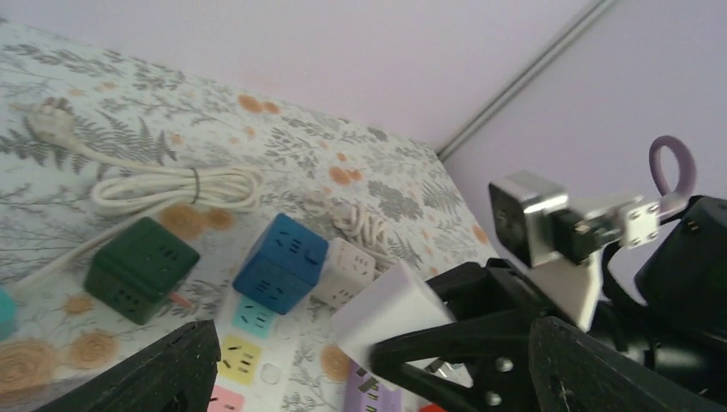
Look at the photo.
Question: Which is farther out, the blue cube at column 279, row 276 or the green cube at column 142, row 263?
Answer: blue cube

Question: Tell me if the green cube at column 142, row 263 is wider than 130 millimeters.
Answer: no

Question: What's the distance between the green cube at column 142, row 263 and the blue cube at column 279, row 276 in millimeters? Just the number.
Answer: 104

